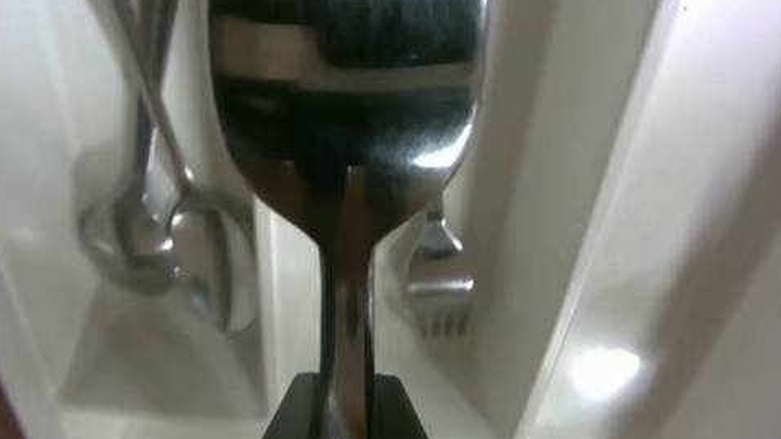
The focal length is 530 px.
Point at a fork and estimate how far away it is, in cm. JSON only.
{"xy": [438, 278], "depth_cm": 22.5}
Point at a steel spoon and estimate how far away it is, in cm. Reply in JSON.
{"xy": [209, 232], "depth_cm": 22.1}
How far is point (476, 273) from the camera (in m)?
0.227
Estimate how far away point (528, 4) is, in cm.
17.4
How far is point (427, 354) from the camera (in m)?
0.253
